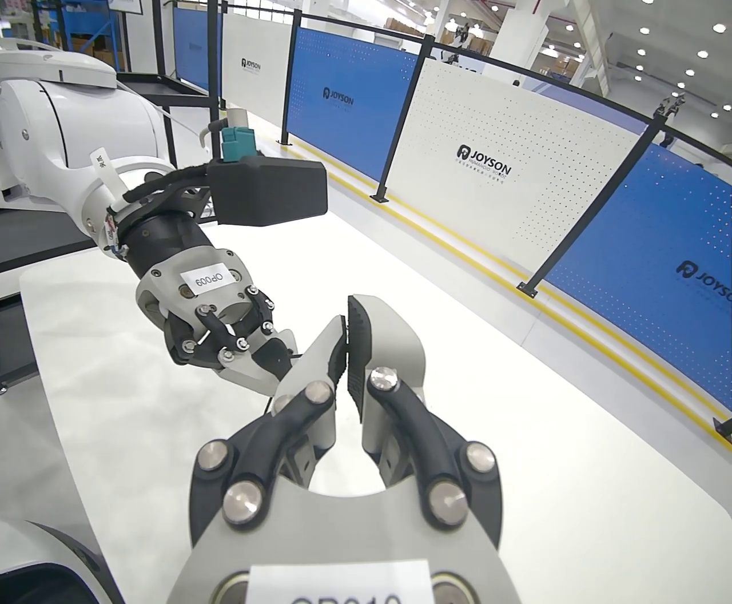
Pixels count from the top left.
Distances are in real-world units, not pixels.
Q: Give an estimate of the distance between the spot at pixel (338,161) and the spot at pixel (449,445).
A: 227.2cm
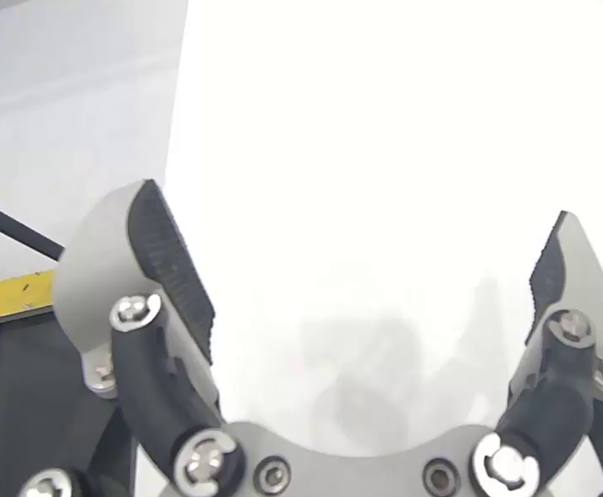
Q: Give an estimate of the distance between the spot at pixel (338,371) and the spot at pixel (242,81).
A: 20.0cm
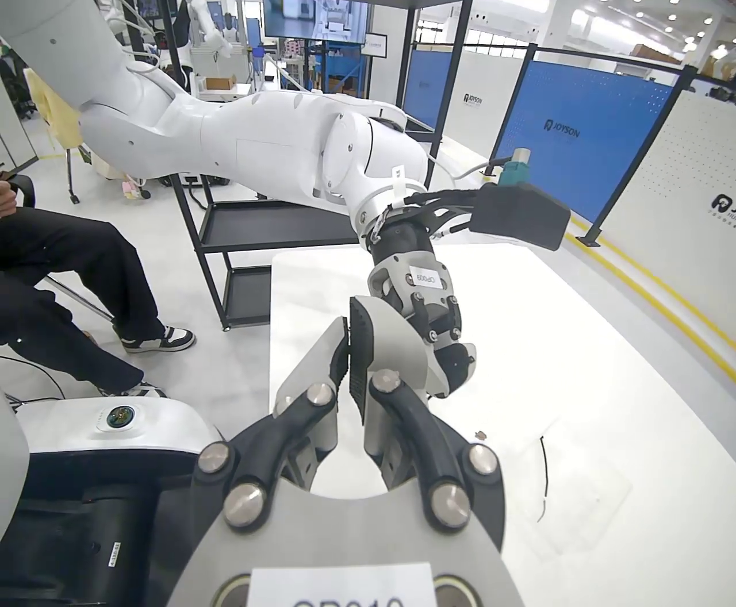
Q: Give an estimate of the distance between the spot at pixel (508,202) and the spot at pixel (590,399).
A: 36.1cm
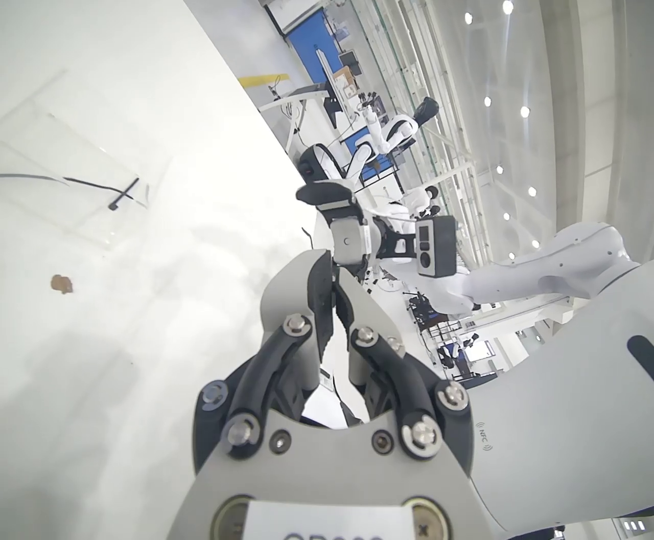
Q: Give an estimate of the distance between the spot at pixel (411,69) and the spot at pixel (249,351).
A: 633.3cm
